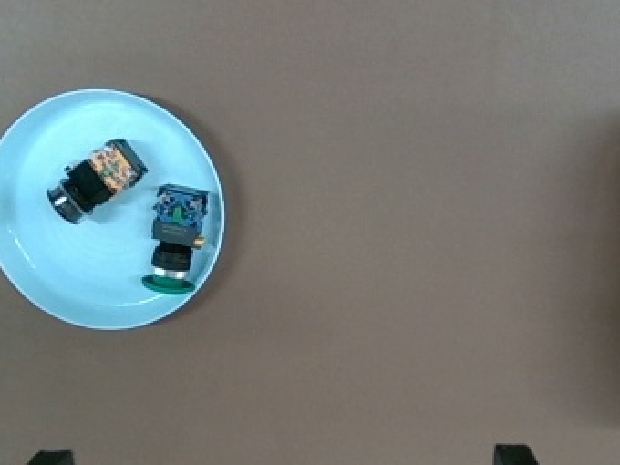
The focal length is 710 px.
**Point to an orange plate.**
The camera can't see the orange plate from here.

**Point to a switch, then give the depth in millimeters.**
<97, 177>, 518 mm

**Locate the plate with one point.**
<35, 259>

